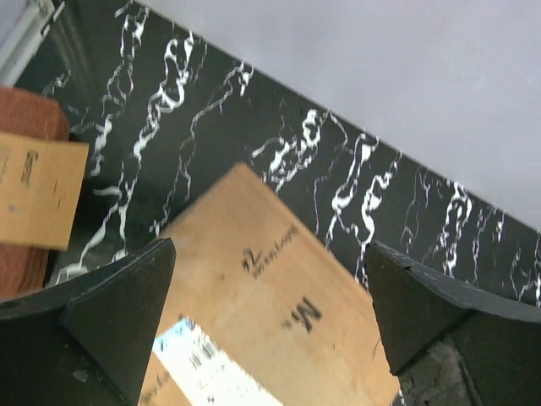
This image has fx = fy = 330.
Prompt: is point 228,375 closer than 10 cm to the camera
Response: no

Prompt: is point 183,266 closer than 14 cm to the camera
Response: no

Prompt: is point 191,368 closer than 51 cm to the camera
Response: yes

